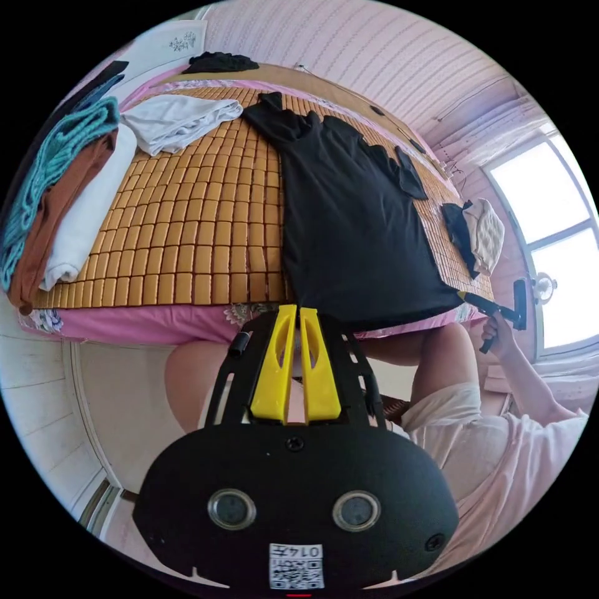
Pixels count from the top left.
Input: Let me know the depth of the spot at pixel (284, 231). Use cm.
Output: 27.2 centimeters
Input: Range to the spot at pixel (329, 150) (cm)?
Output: 36.3 centimeters
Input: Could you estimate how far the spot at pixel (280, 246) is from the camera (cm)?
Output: 27.2 centimeters
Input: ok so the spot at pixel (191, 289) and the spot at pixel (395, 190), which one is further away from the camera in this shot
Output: the spot at pixel (395, 190)
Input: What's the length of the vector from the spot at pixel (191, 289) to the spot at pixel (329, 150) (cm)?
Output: 48.4 centimeters
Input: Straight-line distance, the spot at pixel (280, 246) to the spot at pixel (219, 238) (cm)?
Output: 9.6 centimeters
